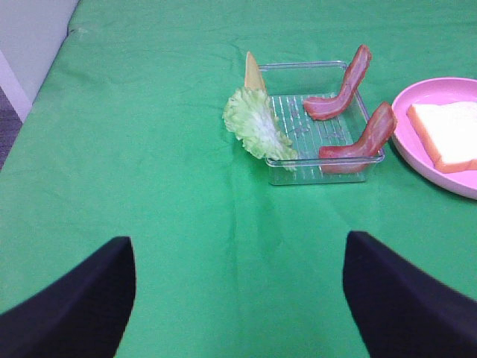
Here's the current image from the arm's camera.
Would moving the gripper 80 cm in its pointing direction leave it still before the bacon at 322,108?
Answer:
nope
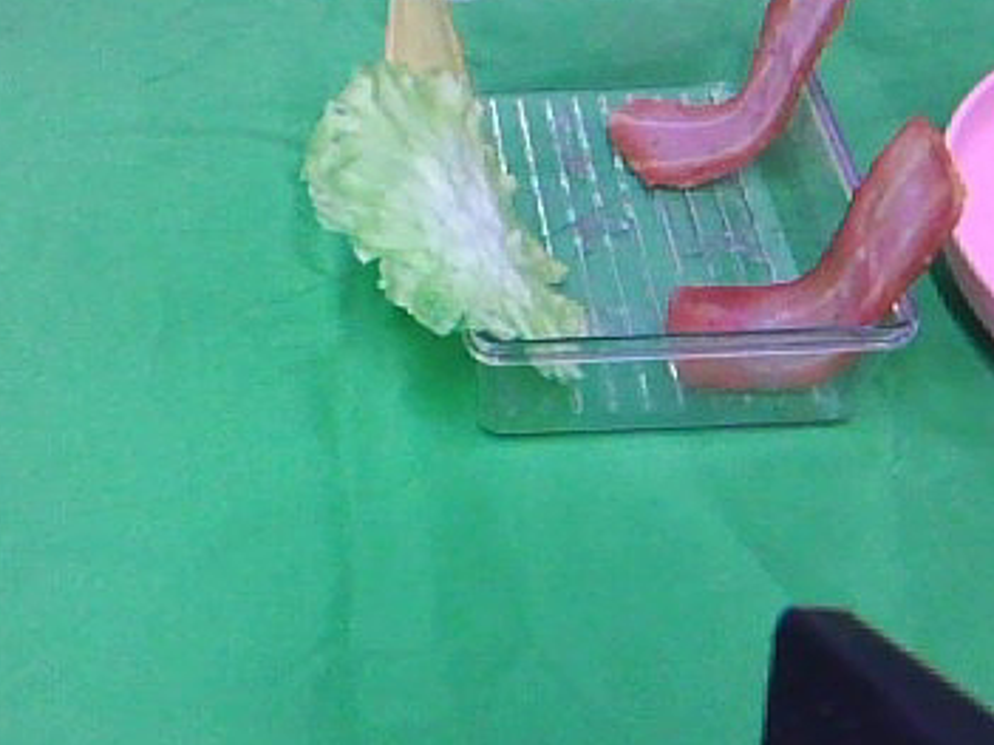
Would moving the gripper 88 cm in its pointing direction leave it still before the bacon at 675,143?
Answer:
nope
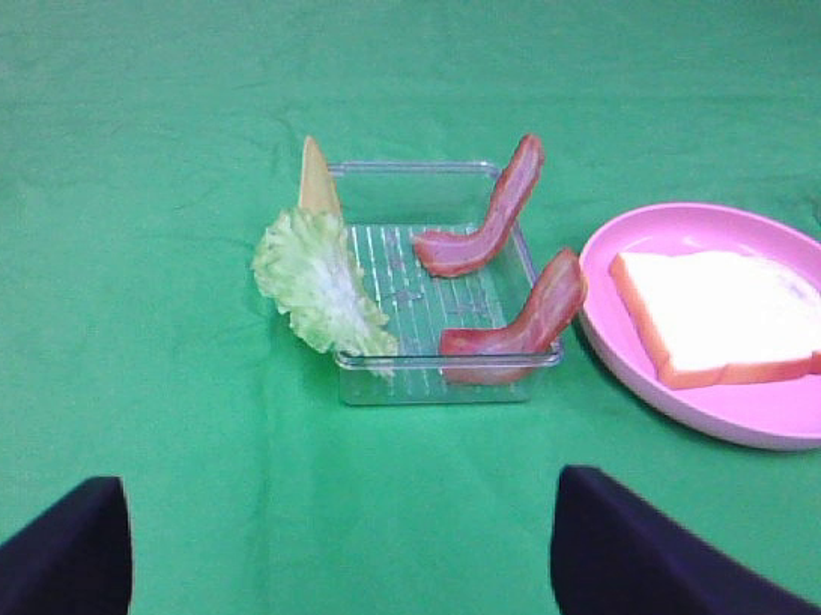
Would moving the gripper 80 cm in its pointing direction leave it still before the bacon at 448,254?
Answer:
nope
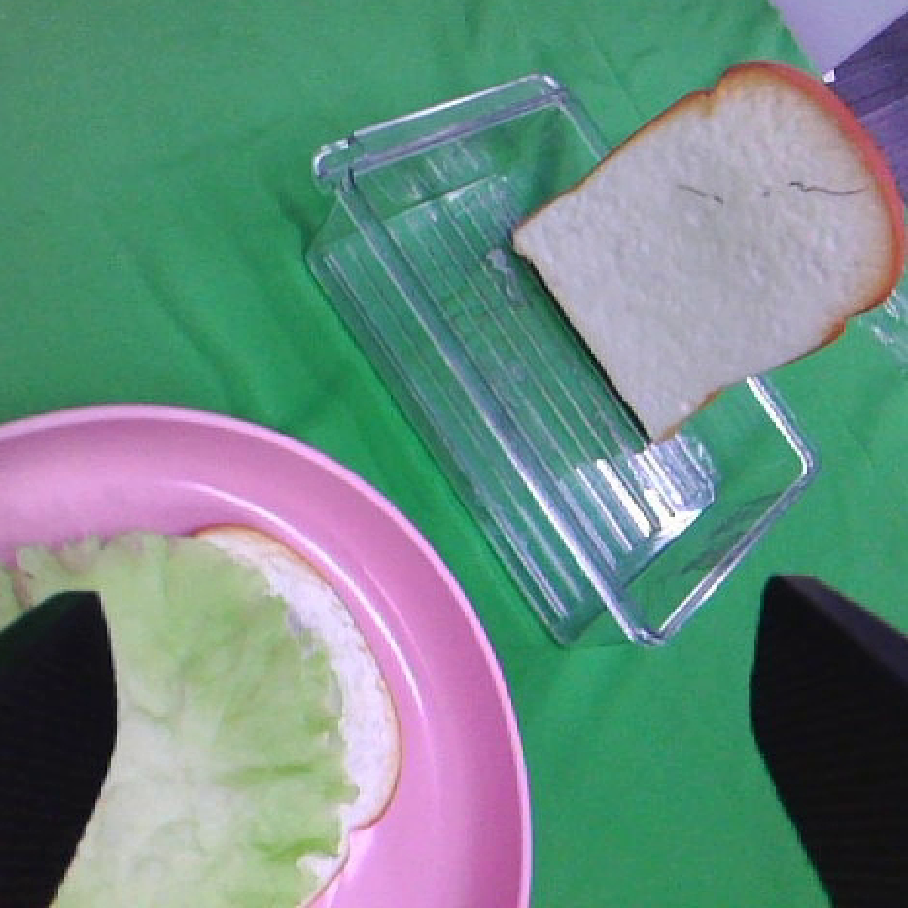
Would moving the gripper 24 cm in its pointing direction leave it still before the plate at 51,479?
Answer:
nope
